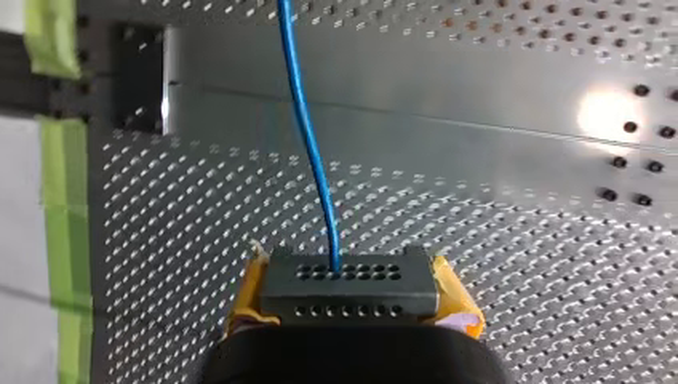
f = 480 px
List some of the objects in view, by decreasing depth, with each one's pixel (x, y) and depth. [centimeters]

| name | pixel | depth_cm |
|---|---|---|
| green tape | [64, 159] | 49.6 |
| green tape | [50, 40] | 45.8 |

